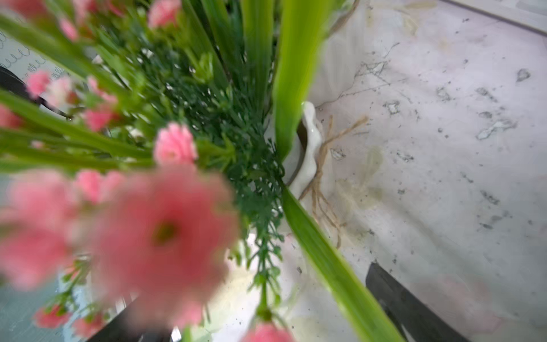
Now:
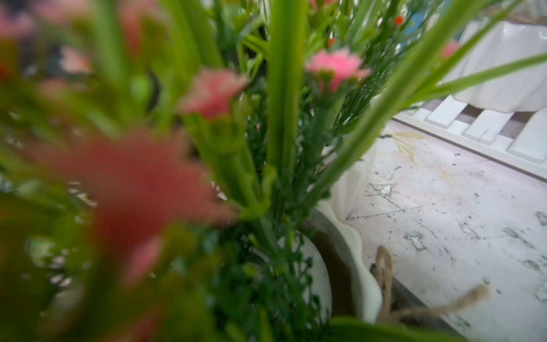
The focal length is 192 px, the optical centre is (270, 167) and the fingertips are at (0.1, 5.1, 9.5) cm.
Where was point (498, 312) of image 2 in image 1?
[438, 149]
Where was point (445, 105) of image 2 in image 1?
out of view
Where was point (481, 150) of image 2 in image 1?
[491, 10]
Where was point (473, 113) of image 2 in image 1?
out of view
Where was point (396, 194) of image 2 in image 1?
[386, 70]
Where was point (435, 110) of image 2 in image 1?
out of view
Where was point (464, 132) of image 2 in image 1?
out of view
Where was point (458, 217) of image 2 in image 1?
[438, 83]
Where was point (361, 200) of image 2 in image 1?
[351, 80]
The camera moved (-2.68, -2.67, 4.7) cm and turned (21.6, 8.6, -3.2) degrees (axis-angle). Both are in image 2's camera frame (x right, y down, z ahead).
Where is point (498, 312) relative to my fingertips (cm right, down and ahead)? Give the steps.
Match in image 1: (438, 149)
Lens distortion: small
Corrected for the turn = (438, 149) rotated by (-21.6, -8.6, 3.2) degrees = (397, 229)
Parallax in x = 397 - 498 = -101 px
Pixels from centre = 397 - 270 = 127 px
Depth = (focal length · move right - pixels from centre · move ahead) / parallax = (192 · (-2.68) - 127 · 4.7) / (-101) = (-514.56 - 596.9) / (-101) = -1111.46 / (-101) = 11.0 cm
Right of the camera ≈ 13.1 cm
Down from the camera ≈ 7.8 cm
From the fingertips = (right, down, depth) - fingertips = (13.1, 7.8, 11.0) - (0.1, 5.1, 9.5) = (13.0, 2.7, 1.5) cm
If I closed now, would that point be between the fingertips? no
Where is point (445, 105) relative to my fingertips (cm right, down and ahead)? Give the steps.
Match in image 1: out of view, so can't triangulate
Estimated depth ≈ 20.0 cm
Right of the camera ≈ 18.3 cm
Down from the camera ≈ -6.0 cm
From the fingertips = (right, down, depth) - fingertips = (18.3, -6.0, 20.0) - (0.1, 5.1, 9.5) = (18.2, -11.1, 10.5) cm
If I closed now, would that point be between the fingertips? no
